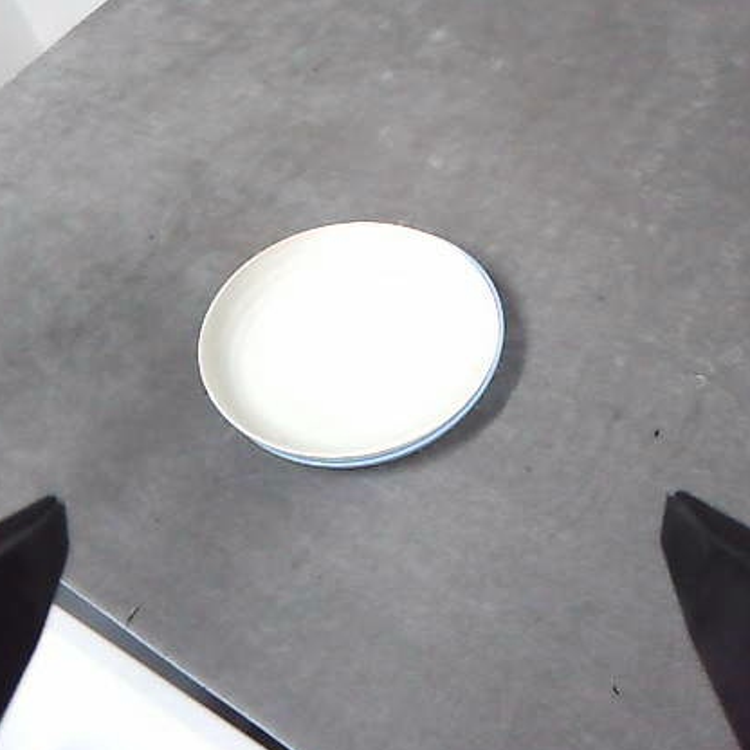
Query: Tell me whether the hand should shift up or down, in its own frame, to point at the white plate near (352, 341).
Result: Down.
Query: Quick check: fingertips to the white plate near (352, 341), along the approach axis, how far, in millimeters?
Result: 418 mm.
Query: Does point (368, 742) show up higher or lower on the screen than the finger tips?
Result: Lower.
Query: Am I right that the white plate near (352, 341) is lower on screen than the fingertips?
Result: No.
